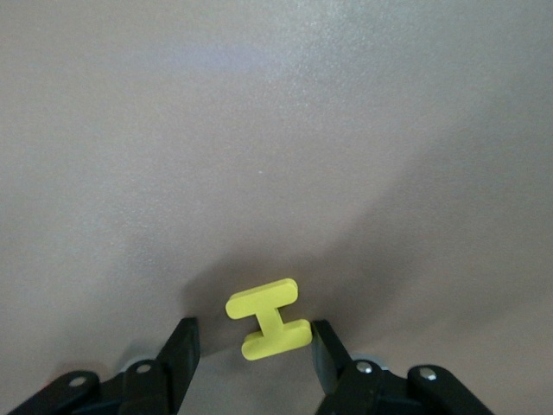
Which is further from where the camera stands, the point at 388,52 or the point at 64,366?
the point at 64,366

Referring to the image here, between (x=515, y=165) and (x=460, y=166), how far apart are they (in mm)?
22

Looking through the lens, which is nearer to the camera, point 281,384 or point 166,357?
point 166,357

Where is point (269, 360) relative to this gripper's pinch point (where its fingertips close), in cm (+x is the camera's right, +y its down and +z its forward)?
(0.6, 1.1, -1.0)

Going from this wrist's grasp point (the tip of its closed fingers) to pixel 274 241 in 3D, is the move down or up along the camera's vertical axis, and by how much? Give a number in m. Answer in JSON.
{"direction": "up", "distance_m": 0.046}

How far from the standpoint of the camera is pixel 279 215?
0.14 metres

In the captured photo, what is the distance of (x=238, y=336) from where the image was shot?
0.15 metres

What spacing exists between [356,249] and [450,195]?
0.04m

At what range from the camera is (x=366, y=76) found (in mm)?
132

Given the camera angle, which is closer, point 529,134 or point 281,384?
point 529,134

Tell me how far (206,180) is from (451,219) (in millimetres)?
105

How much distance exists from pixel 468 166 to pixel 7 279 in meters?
0.21

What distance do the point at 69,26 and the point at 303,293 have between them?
0.489 ft

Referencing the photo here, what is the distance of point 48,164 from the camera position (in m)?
0.15

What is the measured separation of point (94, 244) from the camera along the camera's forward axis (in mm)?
150

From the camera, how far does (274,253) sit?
14.6cm

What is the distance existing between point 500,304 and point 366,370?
0.249 ft

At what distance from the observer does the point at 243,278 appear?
14.9cm

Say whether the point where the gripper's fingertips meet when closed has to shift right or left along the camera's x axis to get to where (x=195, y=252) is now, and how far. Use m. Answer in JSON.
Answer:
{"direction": "left", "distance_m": 0.026}

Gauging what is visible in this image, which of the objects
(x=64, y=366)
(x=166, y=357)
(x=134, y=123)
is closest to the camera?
(x=166, y=357)

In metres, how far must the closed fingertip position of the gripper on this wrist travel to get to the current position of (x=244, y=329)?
0.01

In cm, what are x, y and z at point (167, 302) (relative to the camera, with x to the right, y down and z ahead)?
(-5.1, 4.3, 15.3)

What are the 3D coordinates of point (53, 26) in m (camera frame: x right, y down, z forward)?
(-0.093, -0.075, 0.137)

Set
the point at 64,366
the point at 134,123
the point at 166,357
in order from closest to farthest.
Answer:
the point at 166,357 < the point at 134,123 < the point at 64,366

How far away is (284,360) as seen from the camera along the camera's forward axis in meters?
0.15

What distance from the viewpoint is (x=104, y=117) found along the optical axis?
141 millimetres

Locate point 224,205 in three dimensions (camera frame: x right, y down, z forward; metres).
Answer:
(-0.023, -0.002, 0.144)
